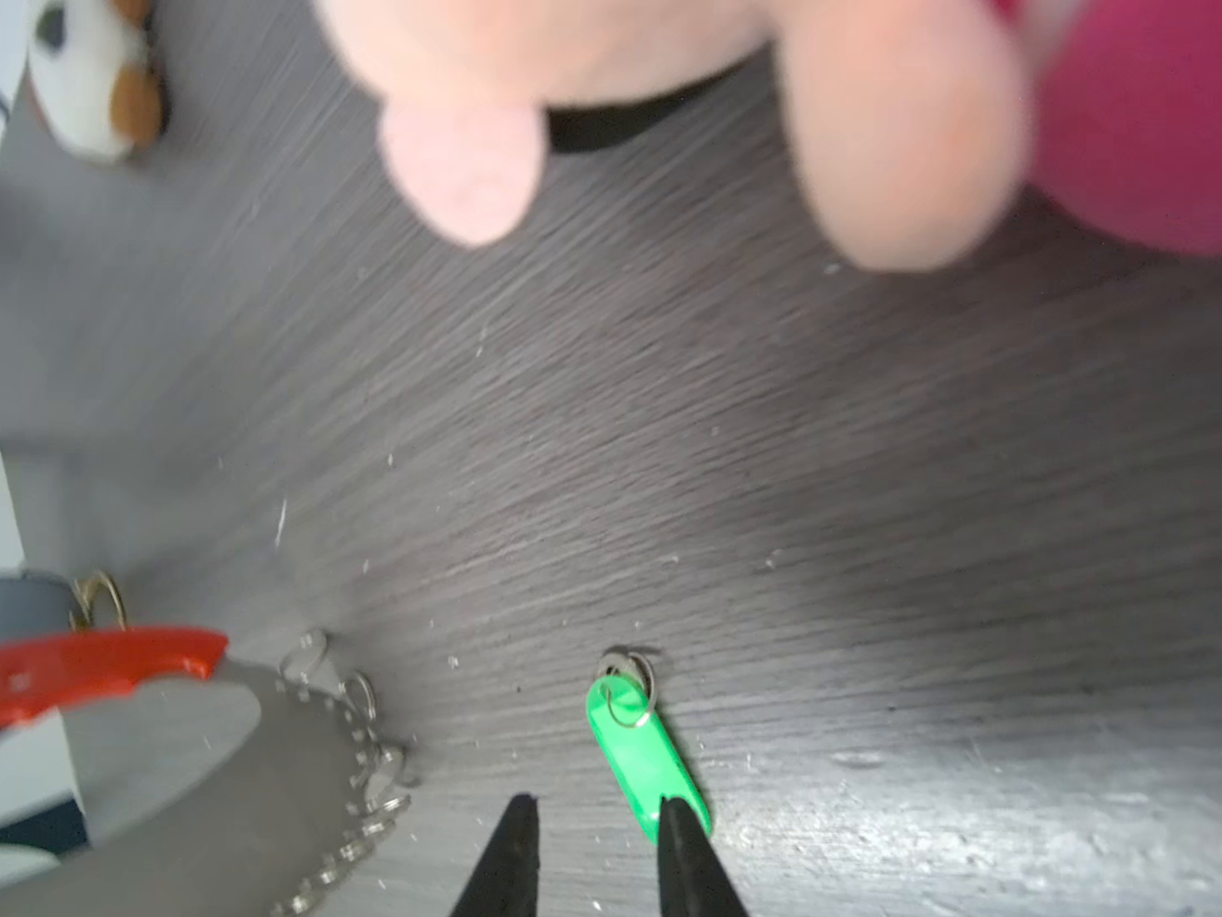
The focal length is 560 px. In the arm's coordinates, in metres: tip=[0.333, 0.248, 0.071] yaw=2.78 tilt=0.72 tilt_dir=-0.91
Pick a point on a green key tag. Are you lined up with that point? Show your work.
Green key tag: at (647, 767)
Where the gripper would land, going straight down: (726, 698)
Offset right in the picture ~ -0.019 m
Offset up in the picture ~ -0.021 m
Picture right, in the arm's axes = (cos(yaw), sin(yaw)) = (cos(2.78), sin(2.78)) = (-0.935, 0.354)
Picture up, in the arm's axes = (-sin(yaw), cos(yaw)) = (-0.354, -0.935)
Move = offset right * picture right + offset up * picture up = -0.019 * (-0.935, 0.354) + (-0.021) * (-0.354, -0.935) = (0.025, 0.013) m
New position = tip + move = (0.333, 0.248) + (0.025, 0.013) = (0.358, 0.261) m
Distance to move = sqrt(0.025**2 + 0.013**2) = 0.028 m
Lined up (within 0.02 m)? 0.028 >= 0.02, so no
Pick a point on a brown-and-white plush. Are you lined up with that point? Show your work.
Brown-and-white plush: at (93, 77)
Where the gripper would land, going straight down: (726, 698)
Offset right in the picture ~ -0.285 m
Offset up in the picture ~ 0.209 m
Picture right, in the arm's axes = (cos(yaw), sin(yaw)) = (cos(2.78), sin(2.78)) = (-0.935, 0.354)
Picture up, in the arm's axes = (-sin(yaw), cos(yaw)) = (-0.354, -0.935)
Move = offset right * picture right + offset up * picture up = -0.285 * (-0.935, 0.354) + 0.209 * (-0.354, -0.935) = (0.192, -0.296) m
New position = tip + move = (0.333, 0.248) + (0.192, -0.296) = (0.525, -0.048) m
Distance to move = sqrt(0.192**2 + (-0.296)**2) = 0.353 m
Lined up (within 0.02 m)? 0.353 >= 0.02, so no
